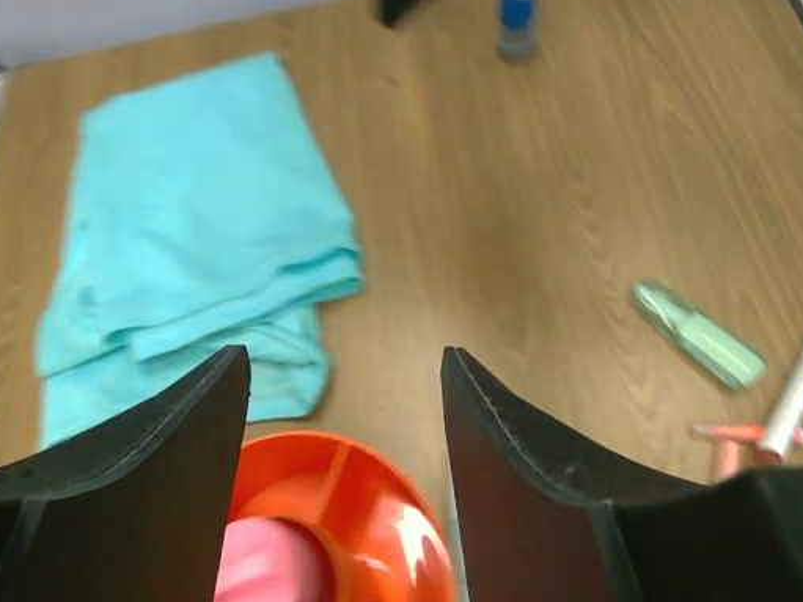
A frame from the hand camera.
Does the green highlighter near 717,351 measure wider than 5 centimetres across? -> no
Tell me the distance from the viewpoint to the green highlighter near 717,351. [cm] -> 36.3
